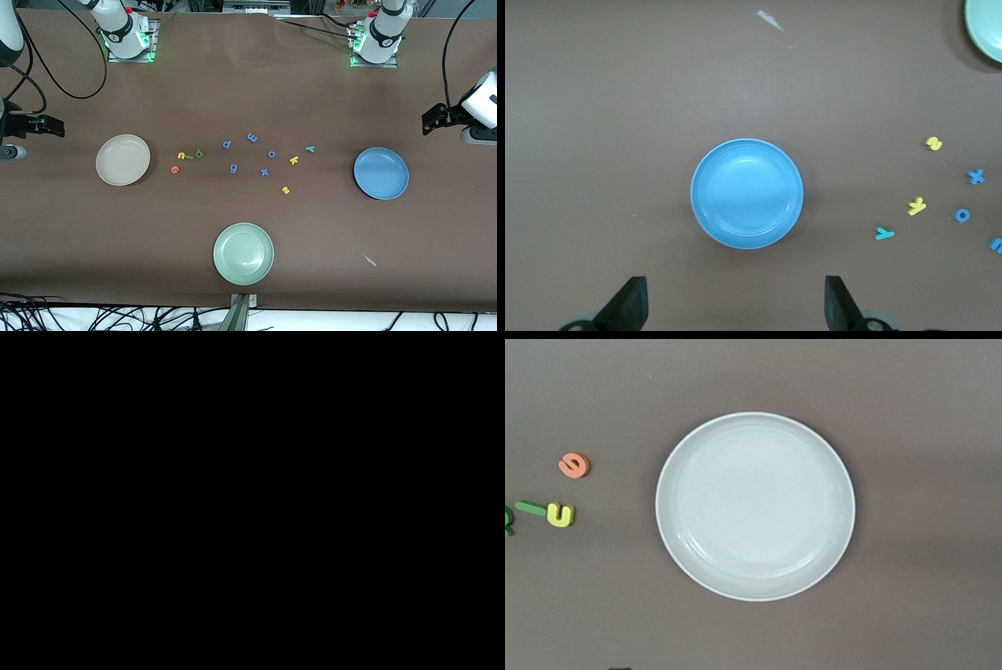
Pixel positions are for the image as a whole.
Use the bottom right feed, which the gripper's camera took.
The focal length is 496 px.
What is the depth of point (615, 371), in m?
0.476
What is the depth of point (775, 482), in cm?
50.9
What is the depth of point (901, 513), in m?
0.525
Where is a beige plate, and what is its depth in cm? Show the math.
Position in the image: (757, 507)
Endpoints: (654, 507), (855, 507)
Apparent span = 855 - 654 = 201 px
True span ≈ 20.1 cm
Distance from the camera = focal length * true span / apparent span = 496 * 20.1 / 201 = 49.6 cm
